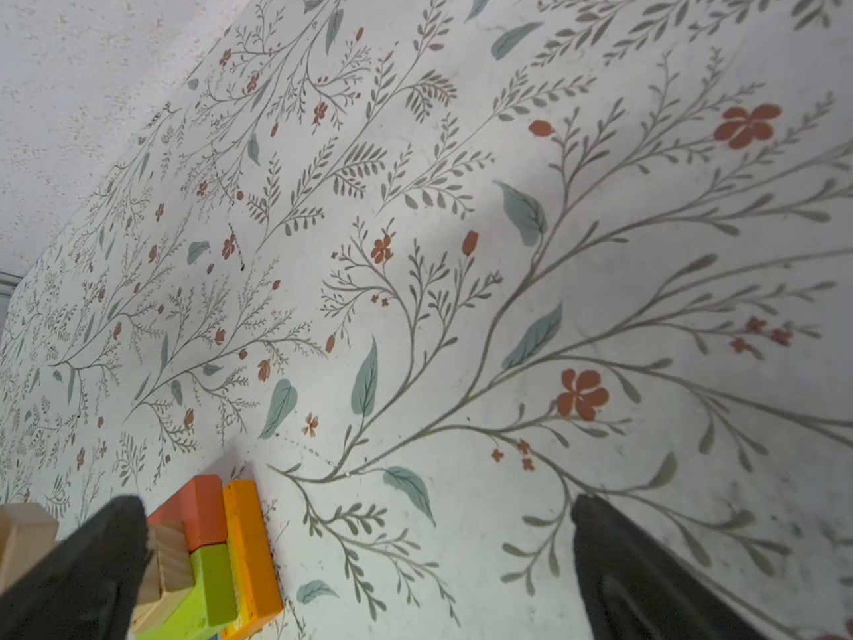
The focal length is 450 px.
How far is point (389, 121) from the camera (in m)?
0.239
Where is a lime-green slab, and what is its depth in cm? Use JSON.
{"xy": [207, 610], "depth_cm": 19.0}
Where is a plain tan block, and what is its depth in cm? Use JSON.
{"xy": [22, 530], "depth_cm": 15.9}
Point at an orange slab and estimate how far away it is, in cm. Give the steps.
Pixel: (194, 508)
Endpoints: (177, 492), (221, 544)
Apparent size = √((221 - 177)² + (544 - 492)²) = 68 px
Physical size ≈ 3.3 cm
Distance from the camera = focal length × physical size / apparent size = 450 × 3.3 / 68 = 21.8 cm
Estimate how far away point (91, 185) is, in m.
0.636
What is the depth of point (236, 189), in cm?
33.0
